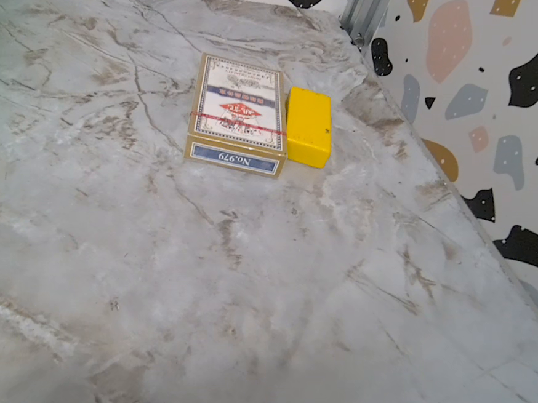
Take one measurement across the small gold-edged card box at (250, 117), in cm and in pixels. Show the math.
Actual span ~ 5.7 cm
Edge pixels: (193, 105), (284, 125)
Span in pixels = sqrt((284 - 193)**2 + (125 - 105)**2) = 93 px
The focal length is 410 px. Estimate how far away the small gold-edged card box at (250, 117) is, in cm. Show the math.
Distance = focal length * actual span / span in pixels = 410 * 5.7 / 93 = 25.1 cm
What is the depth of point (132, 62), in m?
0.299
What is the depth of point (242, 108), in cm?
25.9
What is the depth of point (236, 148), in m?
0.239
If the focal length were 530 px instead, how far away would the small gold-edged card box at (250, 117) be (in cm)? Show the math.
Distance = focal length * actual span / span in pixels = 530 * 5.7 / 93 = 32.5 cm
